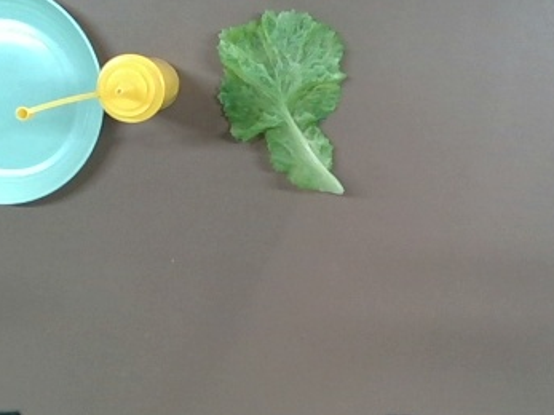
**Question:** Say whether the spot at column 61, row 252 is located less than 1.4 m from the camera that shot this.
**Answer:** Yes.

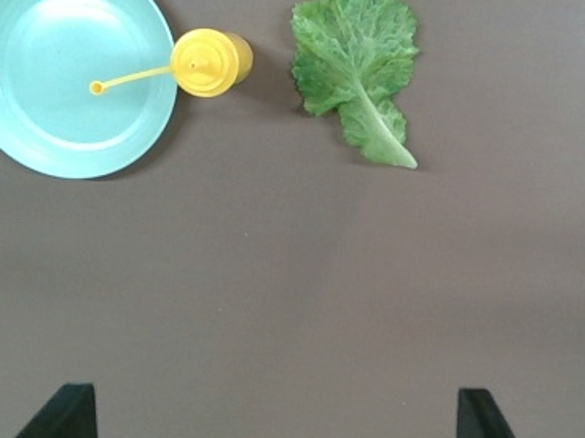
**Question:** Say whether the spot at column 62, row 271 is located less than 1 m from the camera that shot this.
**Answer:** Yes.

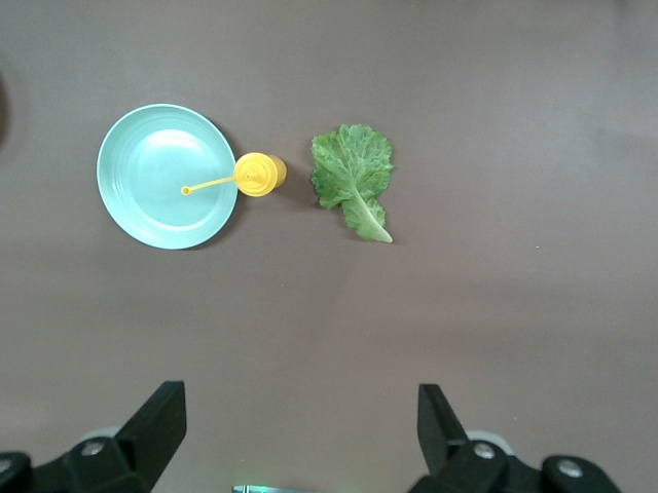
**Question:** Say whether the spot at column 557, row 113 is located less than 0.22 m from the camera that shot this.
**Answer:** No.

